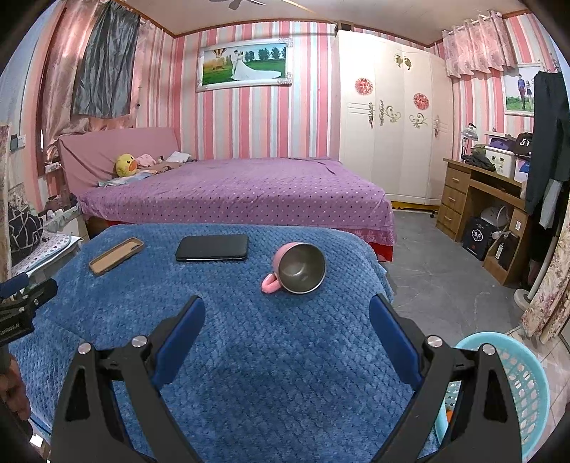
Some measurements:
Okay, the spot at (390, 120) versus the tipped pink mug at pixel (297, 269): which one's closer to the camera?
The tipped pink mug at pixel (297, 269), it seems.
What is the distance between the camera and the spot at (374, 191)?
The depth is 1.05 meters.
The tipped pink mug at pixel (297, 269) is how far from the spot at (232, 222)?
Looks like 0.79 meters.
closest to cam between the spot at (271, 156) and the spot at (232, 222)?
That's the spot at (232, 222).
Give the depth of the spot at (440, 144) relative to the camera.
I'd estimate 2.05 meters.
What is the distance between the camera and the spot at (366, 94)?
The spot at (366, 94) sits about 1.93 meters away.
